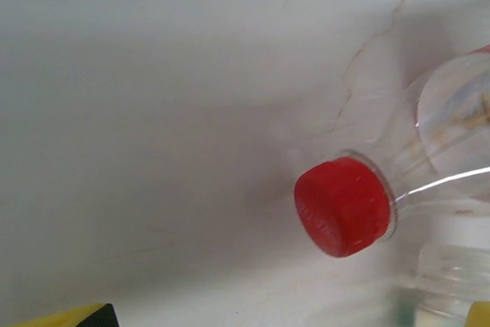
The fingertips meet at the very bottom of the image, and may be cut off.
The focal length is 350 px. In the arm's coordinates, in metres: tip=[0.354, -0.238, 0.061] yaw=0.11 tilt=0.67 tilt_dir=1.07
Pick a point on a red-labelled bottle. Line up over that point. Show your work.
Red-labelled bottle: pixel (472, 144)
Going straight down, the gripper lands at: (245, 292)
Gap right in the image ≈ 0.069 m
Gap up in the image ≈ 0.053 m
Image right, in the arm's axes = (cos(yaw), sin(yaw)) = (cos(0.11), sin(0.11)) = (0.994, 0.110)
Image up, in the arm's axes = (-sin(yaw), cos(yaw)) = (-0.110, 0.994)
Move = gap right × image right + gap up × image up = 0.069 × (0.994, 0.110) + 0.053 × (-0.110, 0.994) = (0.063, 0.060) m
New position = tip + move = (0.354, -0.238) + (0.063, 0.060) = (0.417, -0.178) m
Distance to move = √(0.063² + 0.060²) = 0.087 m
Lined up to begin with (within 0.02 m)? 0.087 ≥ 0.02, so no
